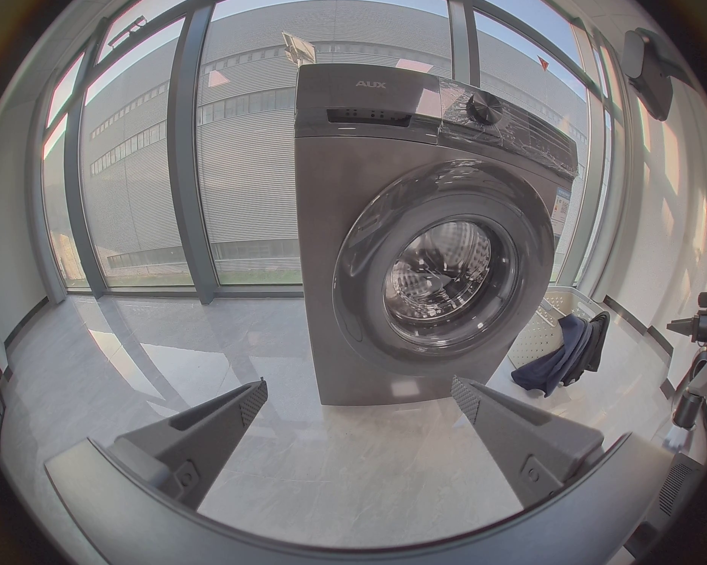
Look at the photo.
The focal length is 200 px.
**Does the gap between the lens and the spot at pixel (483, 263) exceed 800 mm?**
No.

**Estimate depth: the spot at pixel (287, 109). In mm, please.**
737

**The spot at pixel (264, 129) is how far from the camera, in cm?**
77.5

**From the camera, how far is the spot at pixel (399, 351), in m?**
0.415

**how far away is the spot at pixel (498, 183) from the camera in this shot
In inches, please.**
9.7

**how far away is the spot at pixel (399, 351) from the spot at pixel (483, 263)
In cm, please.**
26.3

